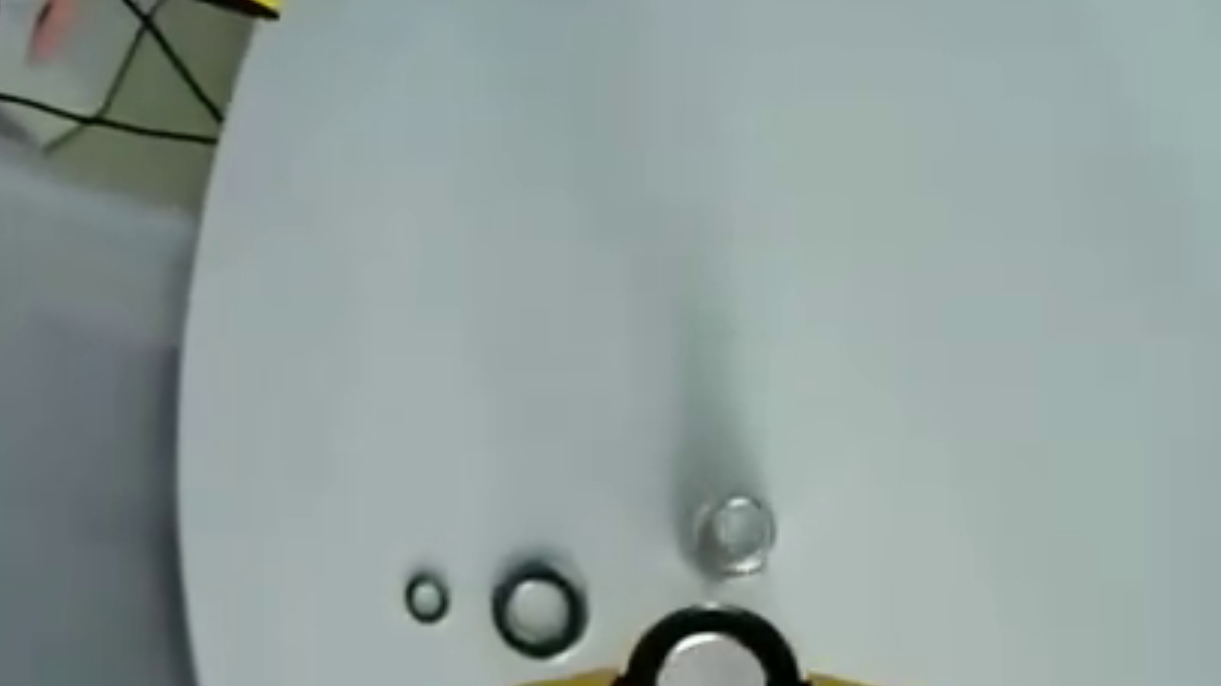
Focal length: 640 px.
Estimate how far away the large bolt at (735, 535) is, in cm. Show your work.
Actual size: about 2.1 cm
Edges: (735, 494), (735, 576)
Size in pixels = 576 - 494 = 82 px
Depth = focal length * actual size / size in pixels = 640 * 2.1 / 82 = 16.4 cm
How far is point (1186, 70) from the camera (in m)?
0.29
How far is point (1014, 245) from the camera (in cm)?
25.0
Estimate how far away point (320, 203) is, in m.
0.26
